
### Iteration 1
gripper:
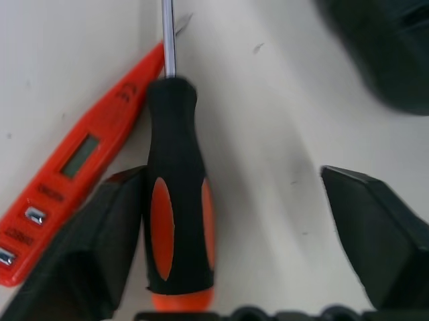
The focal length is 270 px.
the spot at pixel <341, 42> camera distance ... 12.9 cm.
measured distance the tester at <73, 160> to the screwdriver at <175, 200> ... 4.0 cm.
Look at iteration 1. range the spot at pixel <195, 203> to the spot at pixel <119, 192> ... 2.8 cm.
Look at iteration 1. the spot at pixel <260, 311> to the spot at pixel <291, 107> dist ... 8.8 cm.

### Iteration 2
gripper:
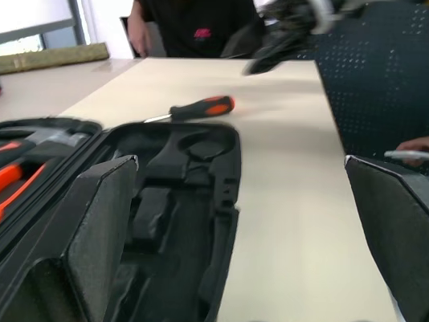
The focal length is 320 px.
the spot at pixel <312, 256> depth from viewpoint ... 21.0 cm.
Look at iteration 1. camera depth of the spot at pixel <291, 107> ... 12.0 cm.
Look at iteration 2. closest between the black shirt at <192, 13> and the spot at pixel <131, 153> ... The spot at pixel <131, 153>.
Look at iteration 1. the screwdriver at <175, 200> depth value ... 8.8 cm.
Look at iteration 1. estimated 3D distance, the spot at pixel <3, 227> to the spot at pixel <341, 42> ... 16.1 cm.
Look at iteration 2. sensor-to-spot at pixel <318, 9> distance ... 32.3 cm.
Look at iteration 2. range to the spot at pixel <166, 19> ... 94.0 cm.
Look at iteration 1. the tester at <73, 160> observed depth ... 9.3 cm.
